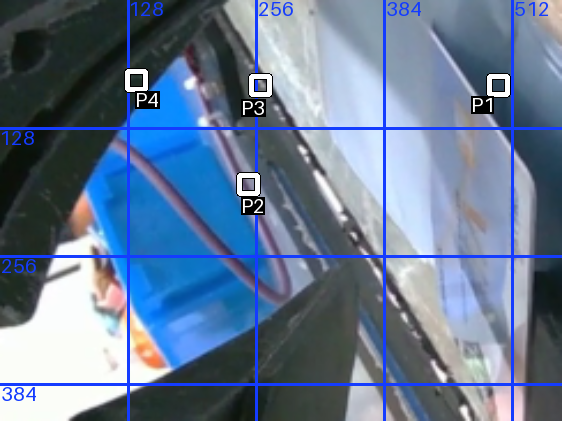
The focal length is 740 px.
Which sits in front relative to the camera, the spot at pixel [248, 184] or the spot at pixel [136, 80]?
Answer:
the spot at pixel [136, 80]
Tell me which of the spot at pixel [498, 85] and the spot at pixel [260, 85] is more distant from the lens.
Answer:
the spot at pixel [260, 85]
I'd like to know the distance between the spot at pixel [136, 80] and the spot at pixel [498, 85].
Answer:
9 centimeters
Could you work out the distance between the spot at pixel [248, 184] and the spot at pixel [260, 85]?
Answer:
19 centimeters
